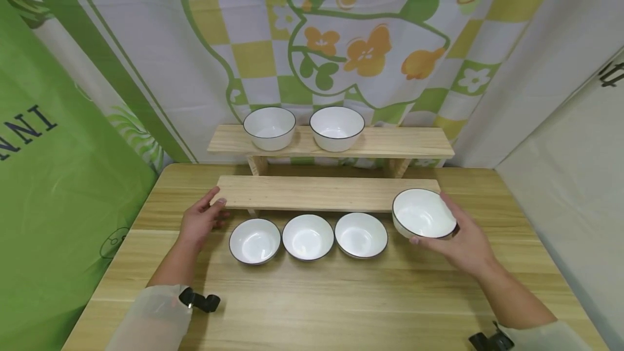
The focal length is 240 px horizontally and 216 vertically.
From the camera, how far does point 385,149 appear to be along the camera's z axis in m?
0.522

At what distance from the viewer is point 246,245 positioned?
20.67 inches

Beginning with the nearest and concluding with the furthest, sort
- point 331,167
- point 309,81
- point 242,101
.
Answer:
1. point 309,81
2. point 242,101
3. point 331,167

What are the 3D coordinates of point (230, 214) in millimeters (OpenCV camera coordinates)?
(-197, 109, 598)

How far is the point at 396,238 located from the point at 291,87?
45.7 cm

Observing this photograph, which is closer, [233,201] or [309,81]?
[309,81]

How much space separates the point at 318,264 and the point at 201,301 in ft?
0.809

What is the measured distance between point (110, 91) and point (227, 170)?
34.6 cm

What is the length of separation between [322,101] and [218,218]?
397 mm

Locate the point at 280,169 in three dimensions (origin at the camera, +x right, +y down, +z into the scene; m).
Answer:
(-0.086, -0.020, 0.744)

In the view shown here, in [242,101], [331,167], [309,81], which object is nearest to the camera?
[309,81]

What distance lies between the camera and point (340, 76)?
0.463 metres

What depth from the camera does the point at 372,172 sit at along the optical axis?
72.0 centimetres

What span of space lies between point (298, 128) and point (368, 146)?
0.560ft

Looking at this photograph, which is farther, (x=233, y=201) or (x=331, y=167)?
(x=331, y=167)

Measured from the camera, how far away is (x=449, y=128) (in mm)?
580

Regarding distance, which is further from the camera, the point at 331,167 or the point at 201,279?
the point at 331,167

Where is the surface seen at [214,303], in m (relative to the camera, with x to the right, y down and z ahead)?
(-0.177, 0.268, 0.443)

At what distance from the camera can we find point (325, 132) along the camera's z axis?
52.8 centimetres

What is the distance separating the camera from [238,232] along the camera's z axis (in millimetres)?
529

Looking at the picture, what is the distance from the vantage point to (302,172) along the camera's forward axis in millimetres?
747

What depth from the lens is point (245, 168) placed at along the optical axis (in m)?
0.734

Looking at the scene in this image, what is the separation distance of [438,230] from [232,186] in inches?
18.89
